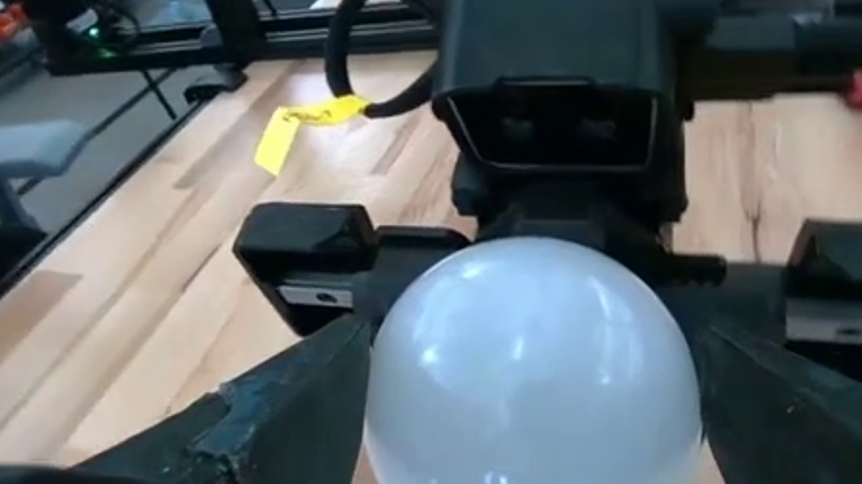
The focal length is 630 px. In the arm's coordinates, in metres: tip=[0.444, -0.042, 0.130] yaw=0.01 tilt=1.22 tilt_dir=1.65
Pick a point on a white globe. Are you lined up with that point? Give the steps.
White globe: pixel (409, 370)
Where the gripper would land if lowered straight down: (535, 343)
Gap right in the picture ≈ -0.020 m
Gap up in the picture ≈ -0.009 m
Picture right, in the arm's axes = (cos(yaw), sin(yaw)) = (cos(0.01), sin(0.01)) = (1.000, 0.010)
Picture up, in the arm's axes = (-sin(yaw), cos(yaw)) = (-0.010, 1.000)
Move = gap right × picture right + gap up × picture up = -0.020 × (1.000, 0.010) + (-0.009) × (-0.010, 1.000) = (-0.020, -0.009) m
Target = tip + move = (0.444, -0.042) + (-0.020, -0.009) = (0.424, -0.051) m
Distance to move = √((-0.020)² + (-0.009)²) = 0.022 m
Lined up (within 0.02 m)? 0.022 ≥ 0.02, so no
